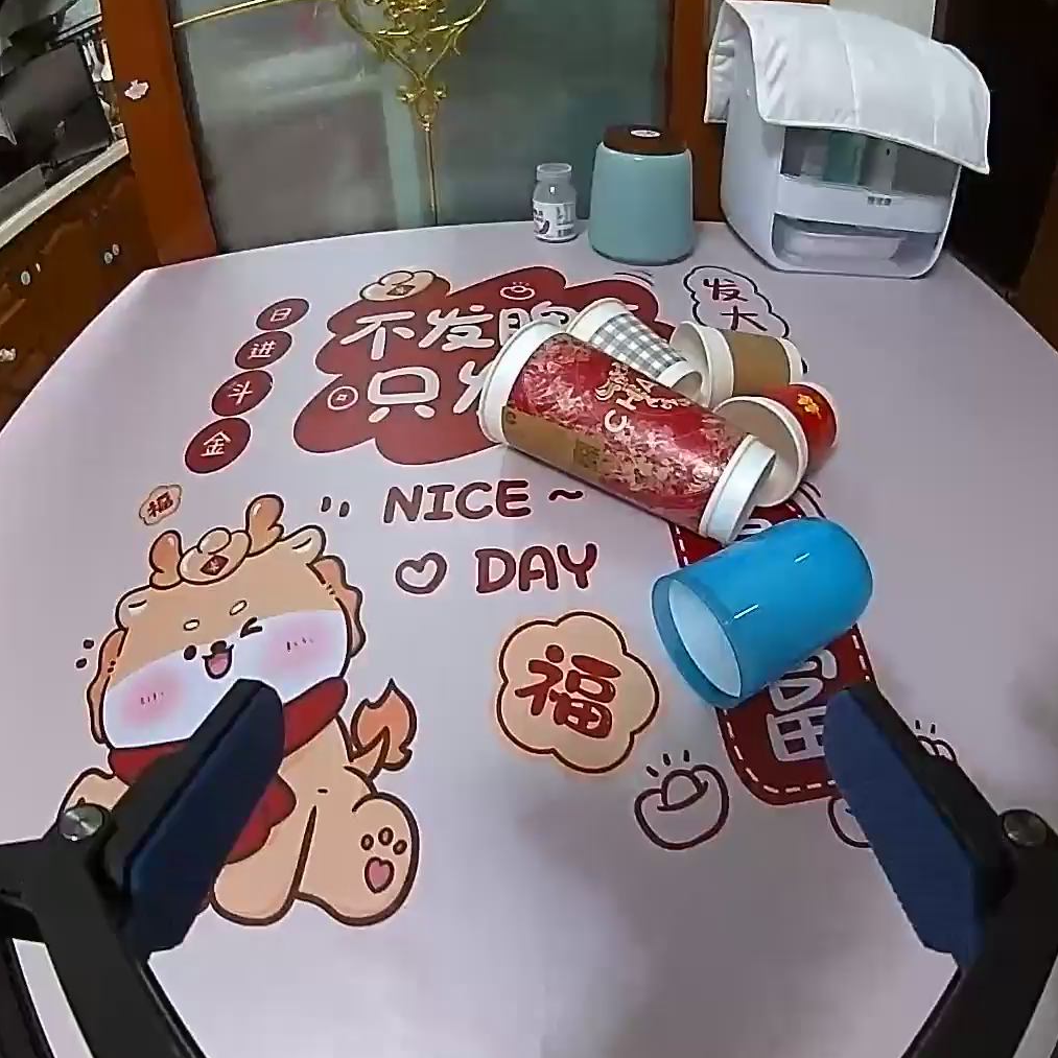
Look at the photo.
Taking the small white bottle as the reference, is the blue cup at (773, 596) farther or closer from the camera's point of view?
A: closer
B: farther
A
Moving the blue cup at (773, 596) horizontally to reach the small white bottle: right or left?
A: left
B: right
A
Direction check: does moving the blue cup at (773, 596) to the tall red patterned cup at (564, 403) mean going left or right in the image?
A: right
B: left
B
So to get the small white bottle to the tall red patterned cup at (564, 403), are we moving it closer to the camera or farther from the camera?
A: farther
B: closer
B
